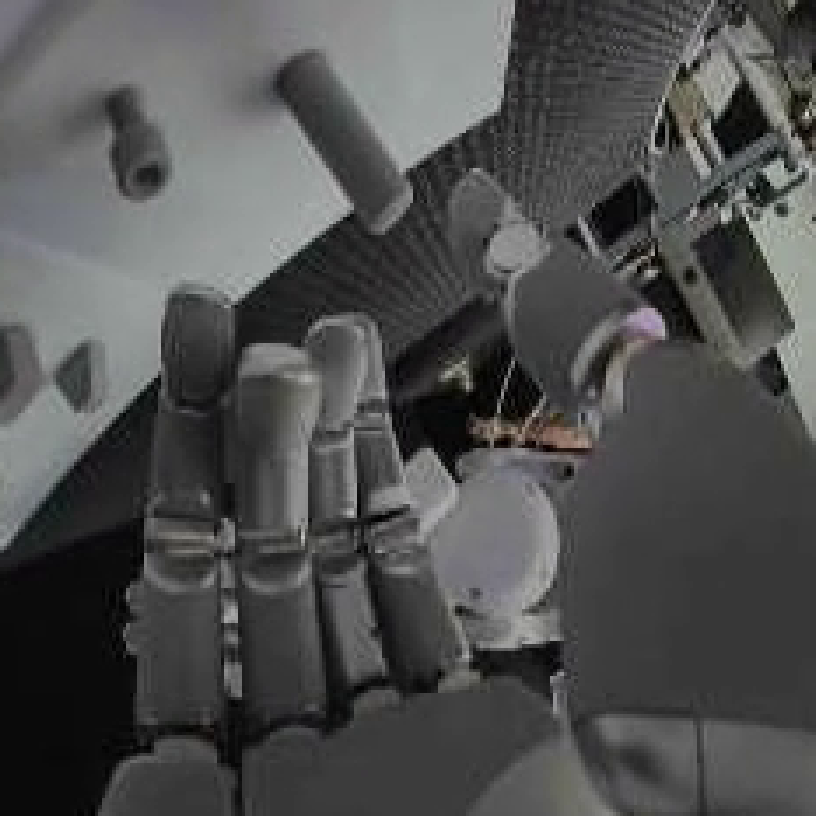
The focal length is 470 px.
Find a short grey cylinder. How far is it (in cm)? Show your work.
Location: (316, 96)
Endpoints: (292, 63), (397, 220)
Size in the image = √((397 - 292)² + (220 - 63)²) = 189 px
Real size ≈ 4.9 cm
Depth = focal length · real size / size in the image = 470 · 4.9 / 189 = 12.2 cm
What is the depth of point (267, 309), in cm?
26.0
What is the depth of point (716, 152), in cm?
132.4
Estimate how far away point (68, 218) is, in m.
0.098
